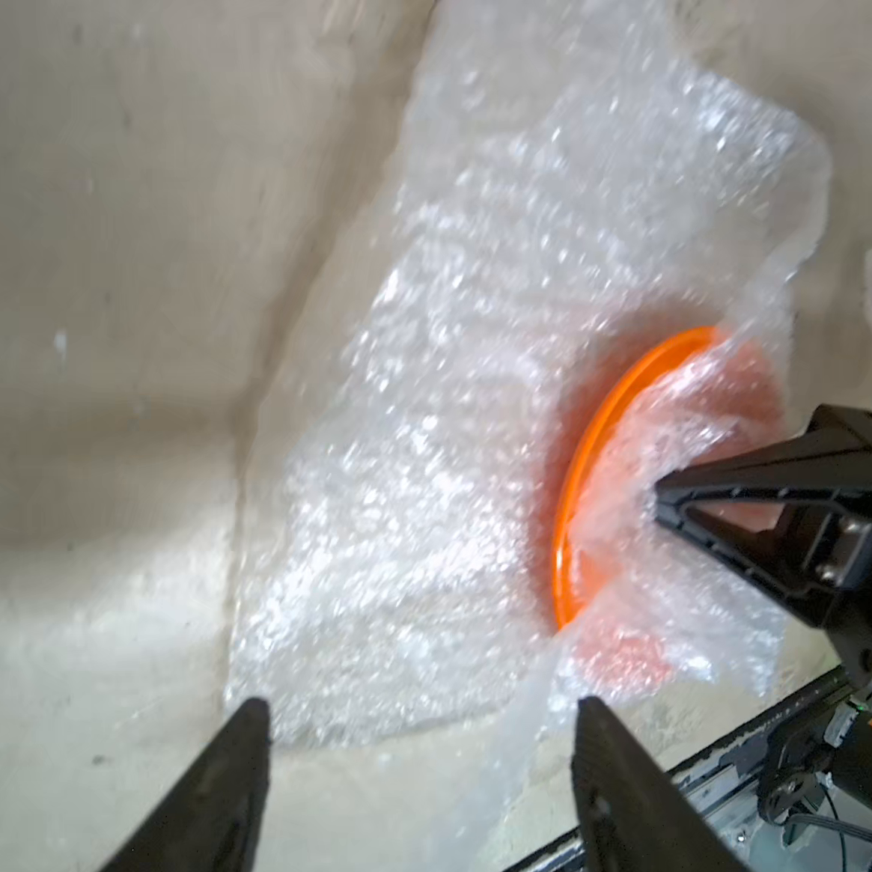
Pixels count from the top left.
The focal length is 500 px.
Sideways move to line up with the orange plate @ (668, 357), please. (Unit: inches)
Roughly 4.0 inches right.
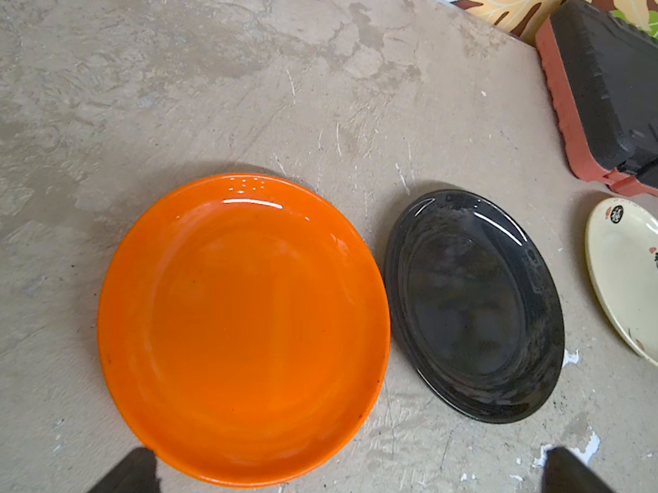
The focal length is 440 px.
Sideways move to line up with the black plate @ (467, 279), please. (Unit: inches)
Roughly 3.2 inches right.
